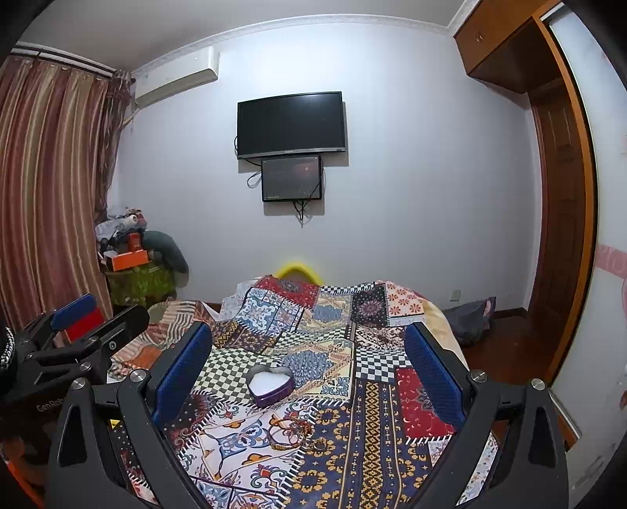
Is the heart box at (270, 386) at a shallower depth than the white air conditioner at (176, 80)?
yes
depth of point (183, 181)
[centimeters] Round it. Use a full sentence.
The camera sees point (183, 181) at a depth of 166 cm.
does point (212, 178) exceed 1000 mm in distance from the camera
yes
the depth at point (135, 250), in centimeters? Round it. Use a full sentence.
Point (135, 250) appears at a camera distance of 138 cm.
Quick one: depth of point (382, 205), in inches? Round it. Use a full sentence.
Looking through the camera, point (382, 205) is about 60 in away.
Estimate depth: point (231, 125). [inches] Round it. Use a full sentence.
Looking through the camera, point (231, 125) is about 60 in away.
